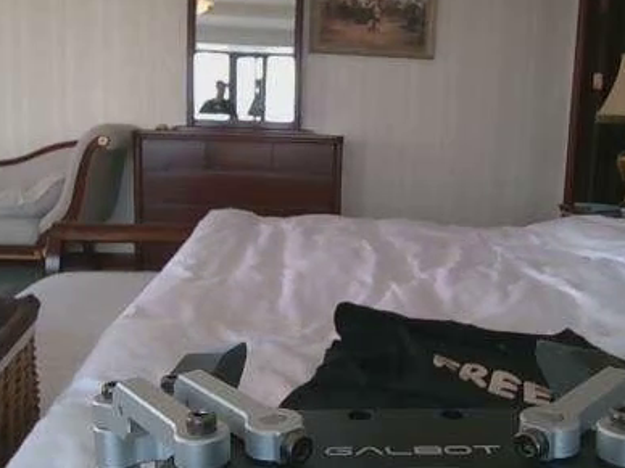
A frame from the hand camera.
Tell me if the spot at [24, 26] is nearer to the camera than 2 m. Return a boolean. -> False
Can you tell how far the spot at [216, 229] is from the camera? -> 1.76 m.
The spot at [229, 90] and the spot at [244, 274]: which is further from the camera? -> The spot at [229, 90].
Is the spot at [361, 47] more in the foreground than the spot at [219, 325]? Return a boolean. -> False
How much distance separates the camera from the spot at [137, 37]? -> 3.83 m.
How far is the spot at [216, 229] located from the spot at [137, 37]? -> 2.49 m.
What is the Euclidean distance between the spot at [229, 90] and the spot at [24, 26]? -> 1.23 m.
